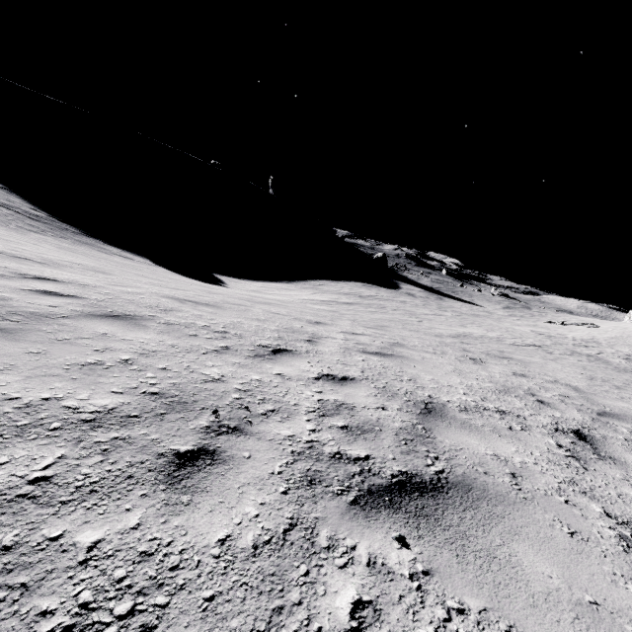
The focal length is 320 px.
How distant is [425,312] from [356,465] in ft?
84.8

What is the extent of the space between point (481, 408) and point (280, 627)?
154 inches

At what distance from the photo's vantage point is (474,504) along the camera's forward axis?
6.91ft

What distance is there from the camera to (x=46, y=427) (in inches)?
70.1

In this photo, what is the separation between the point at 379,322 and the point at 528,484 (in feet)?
36.6

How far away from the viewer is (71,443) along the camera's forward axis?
5.60 feet

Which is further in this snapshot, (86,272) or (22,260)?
(86,272)

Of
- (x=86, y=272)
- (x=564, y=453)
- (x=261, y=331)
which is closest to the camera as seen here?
(x=564, y=453)

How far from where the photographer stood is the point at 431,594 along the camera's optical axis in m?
1.38

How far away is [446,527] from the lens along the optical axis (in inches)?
71.6

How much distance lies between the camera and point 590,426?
15.2ft

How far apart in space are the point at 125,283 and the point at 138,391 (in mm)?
5790

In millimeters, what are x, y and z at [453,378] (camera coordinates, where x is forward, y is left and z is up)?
(5531, -2411, -1098)

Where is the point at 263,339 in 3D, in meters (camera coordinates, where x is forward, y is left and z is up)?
(5.08, 0.85, -0.37)

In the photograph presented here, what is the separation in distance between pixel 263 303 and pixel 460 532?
969 centimetres

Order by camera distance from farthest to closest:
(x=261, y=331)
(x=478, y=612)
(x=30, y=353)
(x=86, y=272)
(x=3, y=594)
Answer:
(x=86, y=272) → (x=261, y=331) → (x=30, y=353) → (x=478, y=612) → (x=3, y=594)

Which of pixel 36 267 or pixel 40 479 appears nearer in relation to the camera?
pixel 40 479

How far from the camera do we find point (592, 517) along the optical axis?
2293mm

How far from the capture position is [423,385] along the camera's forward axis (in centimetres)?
462

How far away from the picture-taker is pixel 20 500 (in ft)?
4.34

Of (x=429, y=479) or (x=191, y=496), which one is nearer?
(x=191, y=496)

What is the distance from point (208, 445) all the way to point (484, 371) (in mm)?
6547

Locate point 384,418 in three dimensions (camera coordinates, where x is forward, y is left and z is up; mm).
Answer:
(3129, -680, -1012)
